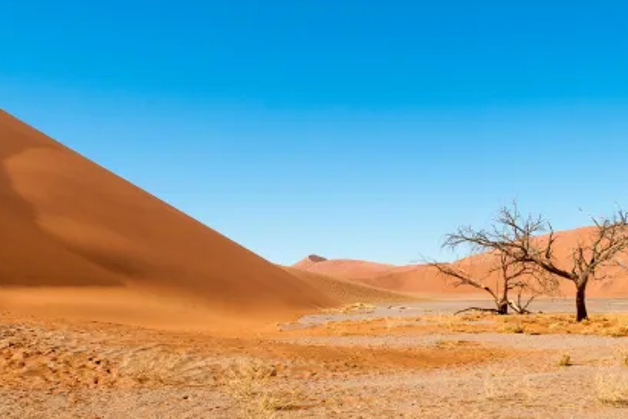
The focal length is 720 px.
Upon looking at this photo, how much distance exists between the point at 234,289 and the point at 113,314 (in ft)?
50.4

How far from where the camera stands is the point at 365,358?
54.0ft

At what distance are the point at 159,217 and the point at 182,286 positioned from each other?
11.9 meters

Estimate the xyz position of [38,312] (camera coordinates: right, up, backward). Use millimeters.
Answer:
(-10172, -3821, -26460)

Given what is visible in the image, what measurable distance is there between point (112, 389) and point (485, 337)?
13.3m

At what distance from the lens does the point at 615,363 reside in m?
14.6

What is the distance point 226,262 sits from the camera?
5021 centimetres

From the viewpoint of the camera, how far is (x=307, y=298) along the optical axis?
173 ft

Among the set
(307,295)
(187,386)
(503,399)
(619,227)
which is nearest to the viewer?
(503,399)

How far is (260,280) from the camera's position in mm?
50119

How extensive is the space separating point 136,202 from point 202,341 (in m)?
35.7

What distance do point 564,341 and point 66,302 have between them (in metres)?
19.7

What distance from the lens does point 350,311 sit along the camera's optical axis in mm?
45969

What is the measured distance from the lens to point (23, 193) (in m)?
42.1

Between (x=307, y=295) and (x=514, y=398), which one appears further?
(x=307, y=295)

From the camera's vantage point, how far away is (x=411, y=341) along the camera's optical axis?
21.4m

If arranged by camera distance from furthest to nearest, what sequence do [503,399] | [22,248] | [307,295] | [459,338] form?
[307,295], [22,248], [459,338], [503,399]

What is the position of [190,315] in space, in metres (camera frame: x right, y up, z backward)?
(-5.83, -5.01, -33.75)

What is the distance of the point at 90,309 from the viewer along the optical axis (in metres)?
29.1

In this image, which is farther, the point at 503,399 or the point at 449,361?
the point at 449,361

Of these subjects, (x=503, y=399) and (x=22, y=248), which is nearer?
(x=503, y=399)

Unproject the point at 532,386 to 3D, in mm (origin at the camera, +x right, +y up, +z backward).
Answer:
(3564, -2885, -11746)

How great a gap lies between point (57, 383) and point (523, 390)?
7991mm
